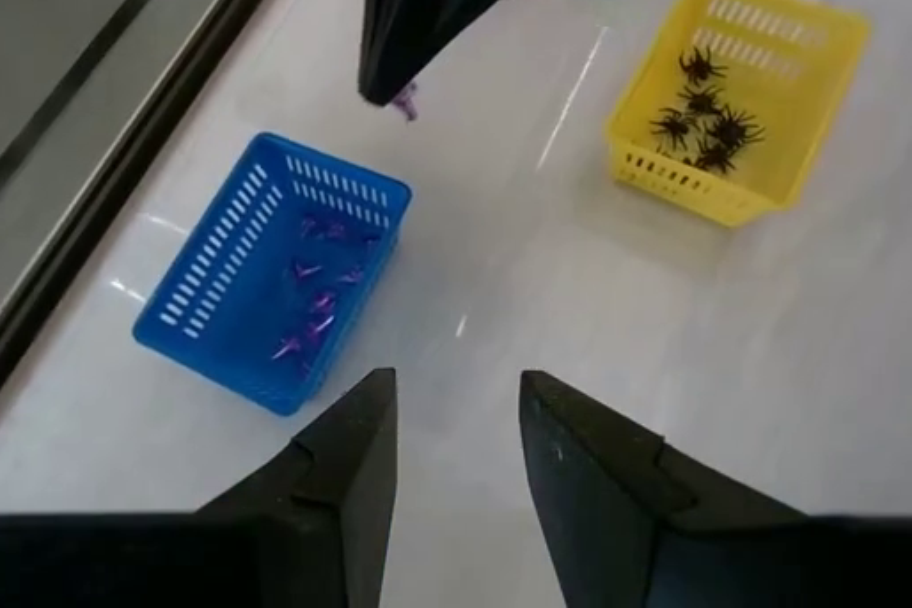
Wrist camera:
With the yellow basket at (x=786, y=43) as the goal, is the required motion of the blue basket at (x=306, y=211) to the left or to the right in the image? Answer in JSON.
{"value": "right"}
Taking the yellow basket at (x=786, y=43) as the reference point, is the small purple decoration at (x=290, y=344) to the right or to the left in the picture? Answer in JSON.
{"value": "left"}
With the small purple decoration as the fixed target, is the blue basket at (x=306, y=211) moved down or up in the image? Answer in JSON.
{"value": "down"}
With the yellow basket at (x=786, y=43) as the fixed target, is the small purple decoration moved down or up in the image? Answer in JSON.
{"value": "up"}
